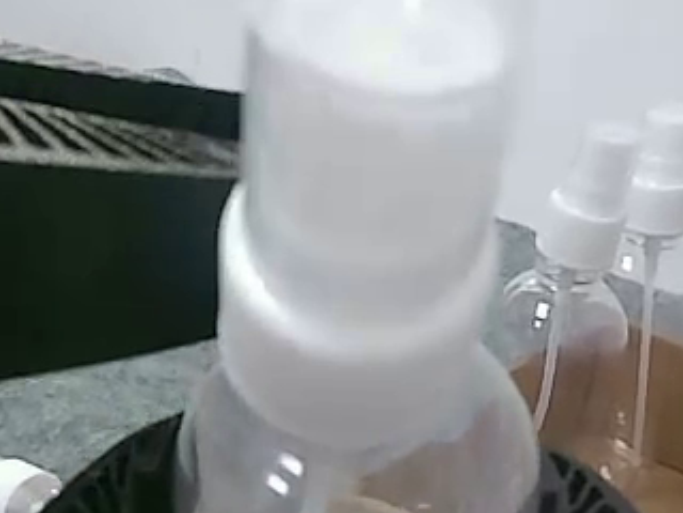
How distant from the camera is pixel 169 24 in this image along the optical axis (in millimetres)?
771

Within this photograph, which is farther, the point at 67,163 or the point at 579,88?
the point at 579,88

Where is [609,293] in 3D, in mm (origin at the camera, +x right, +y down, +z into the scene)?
(81, 11, 291)

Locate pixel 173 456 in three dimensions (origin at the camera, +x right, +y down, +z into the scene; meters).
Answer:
(-0.021, 0.025, 0.121)

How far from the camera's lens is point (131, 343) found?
9.5cm

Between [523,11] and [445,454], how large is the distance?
1.541ft

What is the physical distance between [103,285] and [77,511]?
0.096ft

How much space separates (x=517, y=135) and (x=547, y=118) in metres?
0.024

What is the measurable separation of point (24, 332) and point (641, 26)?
18.45 inches

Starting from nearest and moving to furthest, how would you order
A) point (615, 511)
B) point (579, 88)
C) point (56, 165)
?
point (56, 165) → point (615, 511) → point (579, 88)

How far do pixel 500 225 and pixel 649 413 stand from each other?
0.233 m

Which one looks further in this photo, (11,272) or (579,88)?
(579,88)

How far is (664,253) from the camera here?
0.323 metres

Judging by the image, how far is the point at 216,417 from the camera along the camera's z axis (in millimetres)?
116

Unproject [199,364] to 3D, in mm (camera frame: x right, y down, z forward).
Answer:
(-62, 47, 421)

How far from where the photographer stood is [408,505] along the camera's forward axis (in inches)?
4.58

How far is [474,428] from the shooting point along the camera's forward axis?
0.118 meters

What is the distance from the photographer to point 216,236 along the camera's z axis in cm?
9.8

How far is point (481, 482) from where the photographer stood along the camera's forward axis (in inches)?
4.64

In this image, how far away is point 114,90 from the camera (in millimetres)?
142

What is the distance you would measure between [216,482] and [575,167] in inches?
7.35

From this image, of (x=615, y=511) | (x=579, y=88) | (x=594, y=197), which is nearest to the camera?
(x=615, y=511)

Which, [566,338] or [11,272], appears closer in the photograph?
[11,272]
